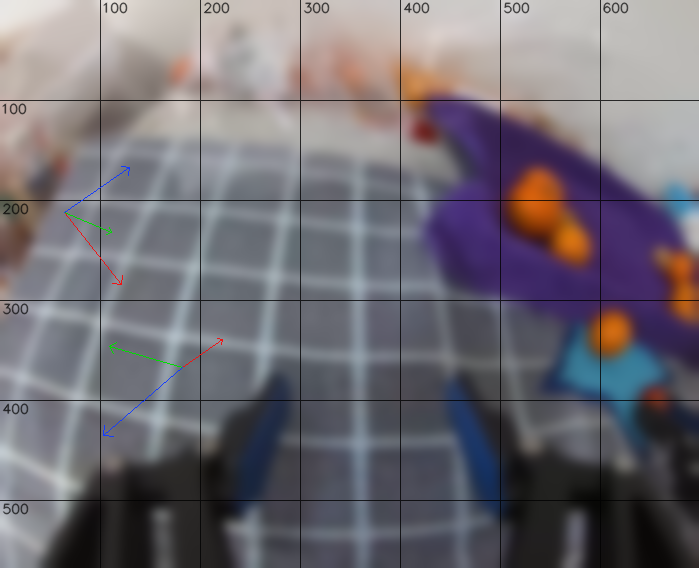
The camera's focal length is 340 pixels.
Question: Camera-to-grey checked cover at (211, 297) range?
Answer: 15.0 centimeters.

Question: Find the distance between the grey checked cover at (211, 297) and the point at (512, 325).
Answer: 16.2 centimeters.

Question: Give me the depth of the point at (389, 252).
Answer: 18.5 centimeters.

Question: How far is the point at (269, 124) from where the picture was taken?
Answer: 21.4 centimeters.

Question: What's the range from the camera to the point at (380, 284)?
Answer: 17.2 centimeters.

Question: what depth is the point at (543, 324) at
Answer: 17.8 centimeters.

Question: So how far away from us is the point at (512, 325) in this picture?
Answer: 17.5 centimeters.

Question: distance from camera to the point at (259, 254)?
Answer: 17.0 centimeters.

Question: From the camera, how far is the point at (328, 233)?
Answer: 18.6 centimeters.

